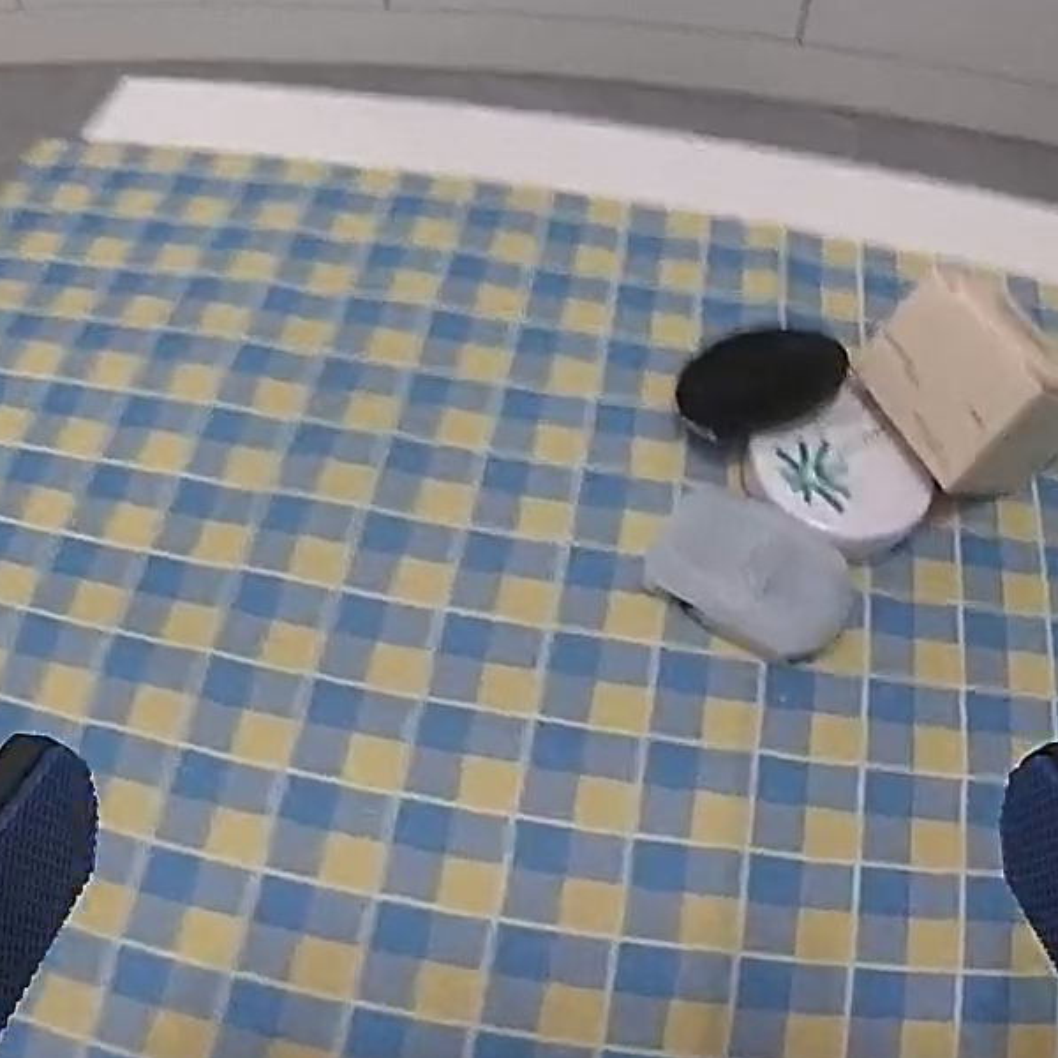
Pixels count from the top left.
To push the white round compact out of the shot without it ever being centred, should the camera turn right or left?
left
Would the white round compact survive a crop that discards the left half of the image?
yes
